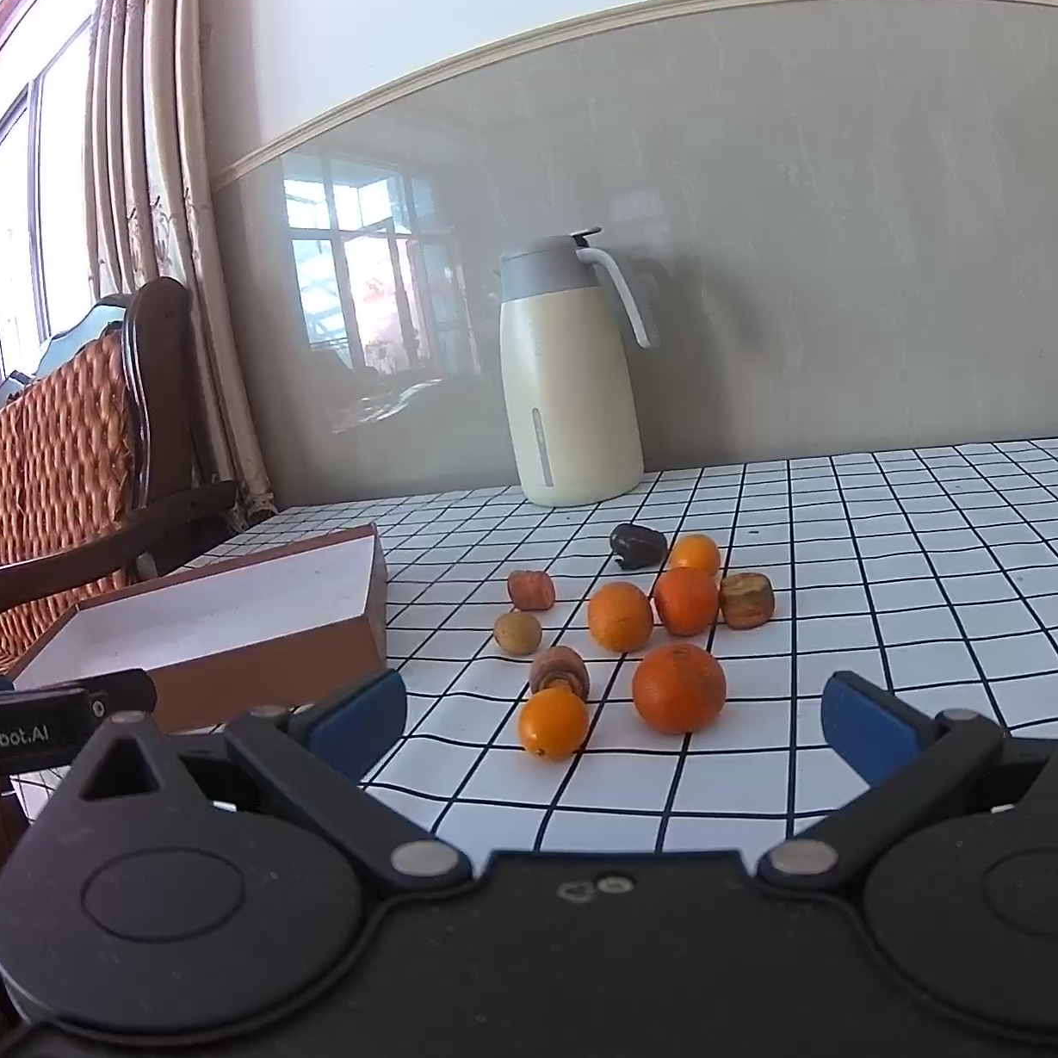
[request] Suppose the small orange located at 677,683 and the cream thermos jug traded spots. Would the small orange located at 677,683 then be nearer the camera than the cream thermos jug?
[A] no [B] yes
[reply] A
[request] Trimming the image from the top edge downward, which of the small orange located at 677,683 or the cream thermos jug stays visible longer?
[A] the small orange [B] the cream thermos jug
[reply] A
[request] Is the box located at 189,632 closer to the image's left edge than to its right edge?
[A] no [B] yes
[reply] B
